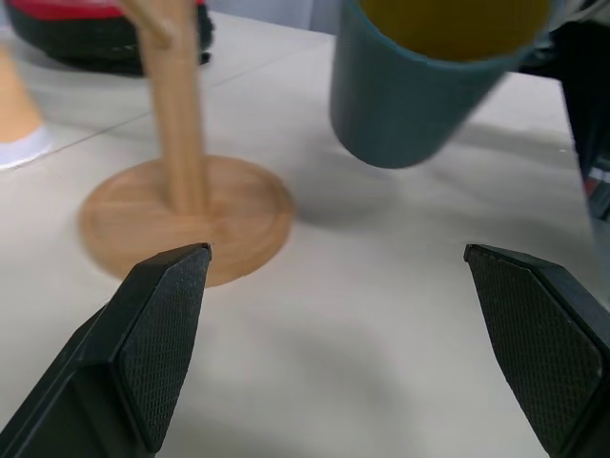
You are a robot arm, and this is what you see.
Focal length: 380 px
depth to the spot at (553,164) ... 356 millimetres
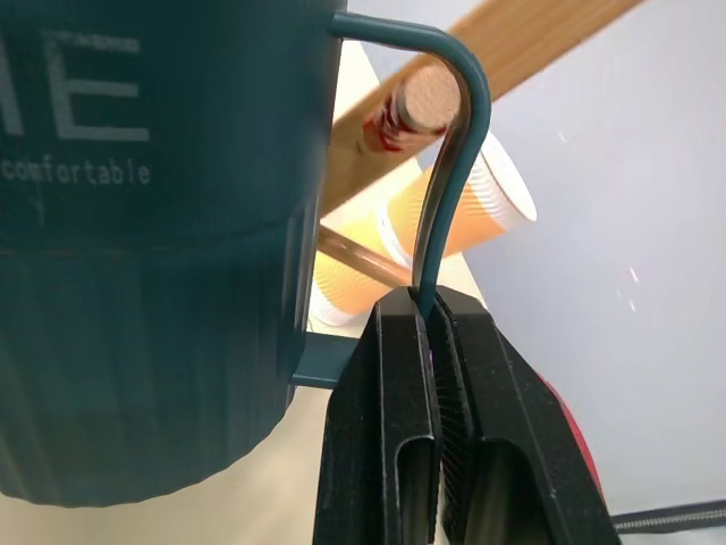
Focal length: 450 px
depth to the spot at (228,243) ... 69 millimetres
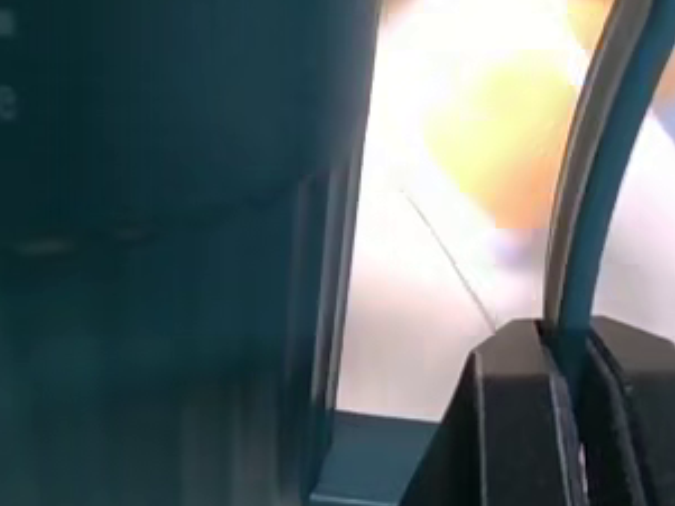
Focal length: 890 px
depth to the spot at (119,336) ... 72 millimetres
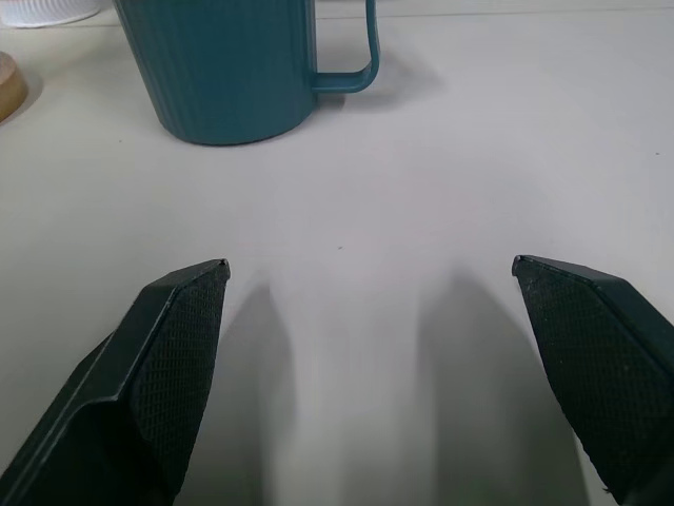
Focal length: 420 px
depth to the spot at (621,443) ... 64 millimetres
